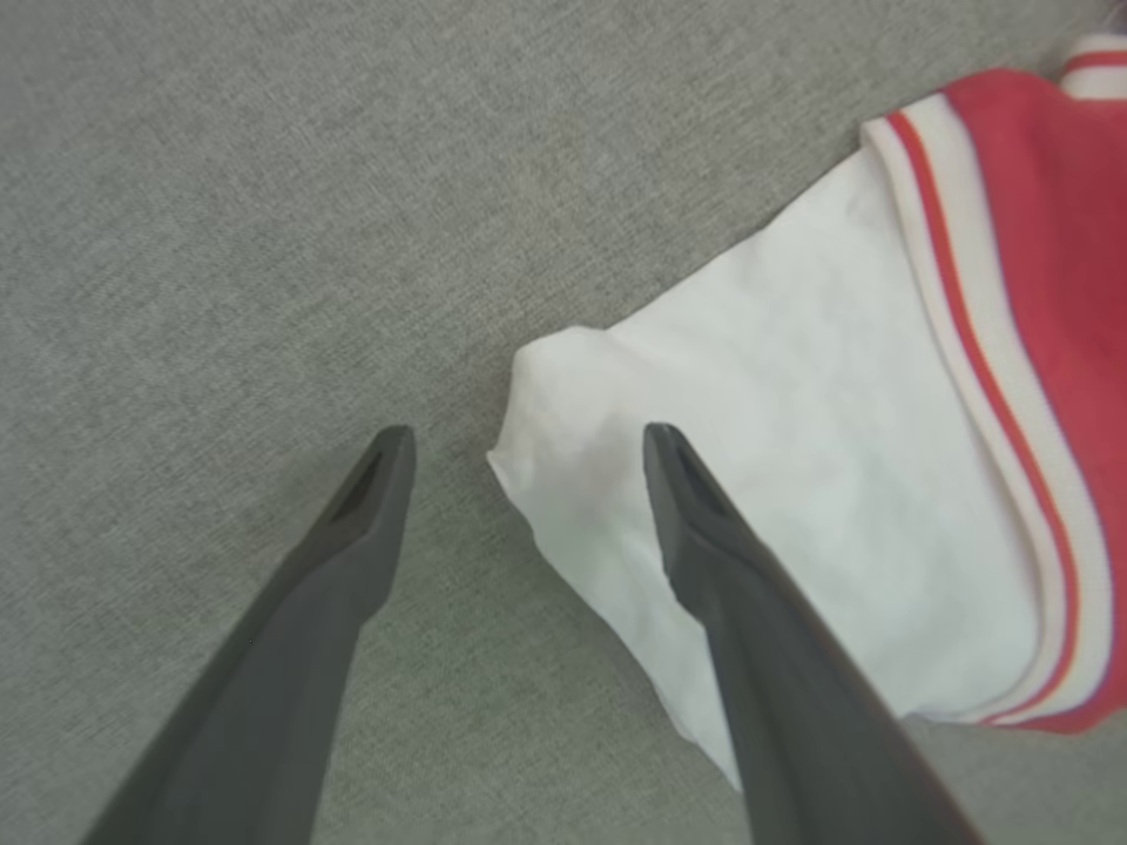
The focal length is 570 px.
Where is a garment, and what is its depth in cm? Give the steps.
Pixel: (949, 367)
Edge pixels: (862, 133), (923, 714)
Size in the image = √((923 − 862)² + (714 − 133)²) = 584 px
Actual size ≈ 12.9 cm
Distance from the camera = focal length × actual size ÷ size in the image = 570 × 12.9 ÷ 584 = 12.6 cm
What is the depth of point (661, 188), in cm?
12.7
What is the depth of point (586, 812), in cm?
14.5
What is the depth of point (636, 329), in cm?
12.7
